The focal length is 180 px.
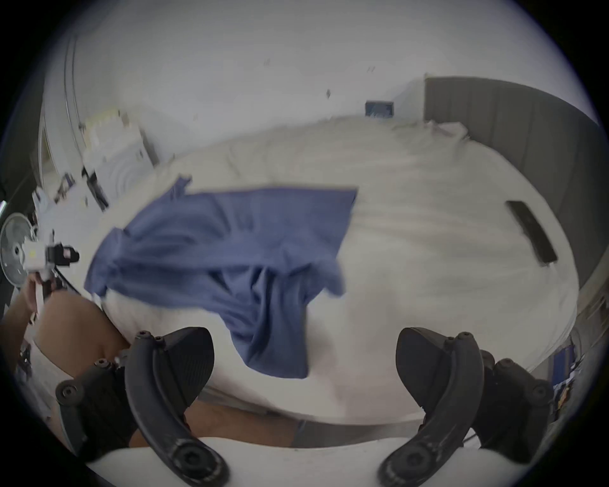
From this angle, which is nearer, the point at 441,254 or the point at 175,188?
the point at 441,254

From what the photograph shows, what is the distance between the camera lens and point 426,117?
0.687 m

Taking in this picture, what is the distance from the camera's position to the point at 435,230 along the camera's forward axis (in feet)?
0.640

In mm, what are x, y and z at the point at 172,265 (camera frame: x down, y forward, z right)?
(32, 220, -196)

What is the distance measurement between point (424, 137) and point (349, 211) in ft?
1.528

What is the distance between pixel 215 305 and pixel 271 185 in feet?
0.806

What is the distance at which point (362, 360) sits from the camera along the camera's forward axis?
127 mm

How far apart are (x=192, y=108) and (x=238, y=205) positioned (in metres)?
1.369

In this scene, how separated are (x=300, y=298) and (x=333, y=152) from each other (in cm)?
38.1

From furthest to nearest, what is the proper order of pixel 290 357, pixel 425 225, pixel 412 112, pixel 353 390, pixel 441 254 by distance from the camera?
pixel 412 112
pixel 425 225
pixel 441 254
pixel 290 357
pixel 353 390

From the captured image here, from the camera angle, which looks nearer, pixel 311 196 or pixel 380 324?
pixel 380 324

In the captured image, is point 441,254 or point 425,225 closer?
point 441,254

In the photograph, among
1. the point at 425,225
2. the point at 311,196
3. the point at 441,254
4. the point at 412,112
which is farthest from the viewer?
the point at 412,112

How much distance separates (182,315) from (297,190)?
0.251 meters

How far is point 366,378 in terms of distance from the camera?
4.58 inches

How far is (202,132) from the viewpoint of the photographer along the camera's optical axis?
107.9 cm

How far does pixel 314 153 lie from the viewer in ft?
1.396

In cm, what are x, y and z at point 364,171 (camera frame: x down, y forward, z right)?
(-14.2, 32.3, 11.7)

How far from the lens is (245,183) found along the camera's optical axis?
1.221 feet

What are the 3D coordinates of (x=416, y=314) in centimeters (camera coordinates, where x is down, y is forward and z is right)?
(6.6, 14.0, 10.6)

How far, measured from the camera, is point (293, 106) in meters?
0.919

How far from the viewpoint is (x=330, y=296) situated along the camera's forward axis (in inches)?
6.76

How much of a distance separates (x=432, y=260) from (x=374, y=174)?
204 mm
